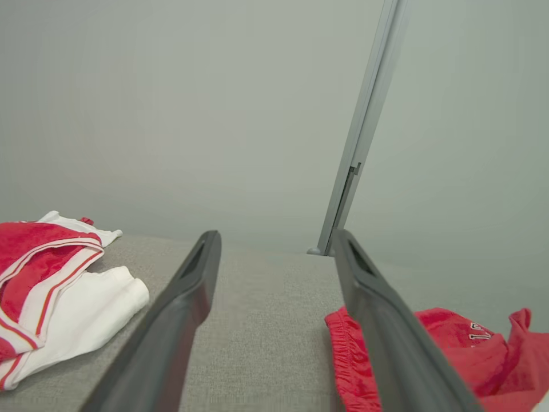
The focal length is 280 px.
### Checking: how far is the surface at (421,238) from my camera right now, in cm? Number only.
82.2

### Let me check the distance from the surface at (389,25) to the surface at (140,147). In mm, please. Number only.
615

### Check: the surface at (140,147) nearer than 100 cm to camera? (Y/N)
Y

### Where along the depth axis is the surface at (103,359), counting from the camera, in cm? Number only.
22.8

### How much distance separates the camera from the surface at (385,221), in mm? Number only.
793

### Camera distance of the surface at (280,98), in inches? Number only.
25.2

